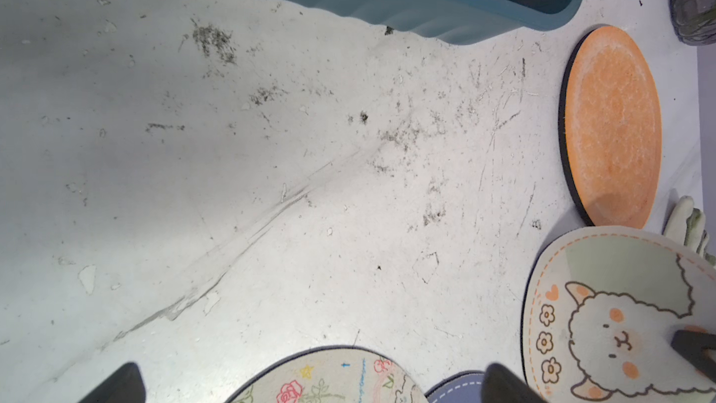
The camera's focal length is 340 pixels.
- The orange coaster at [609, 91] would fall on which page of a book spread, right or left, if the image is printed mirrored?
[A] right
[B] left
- [B]
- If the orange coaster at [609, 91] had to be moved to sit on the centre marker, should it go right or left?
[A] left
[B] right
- [A]
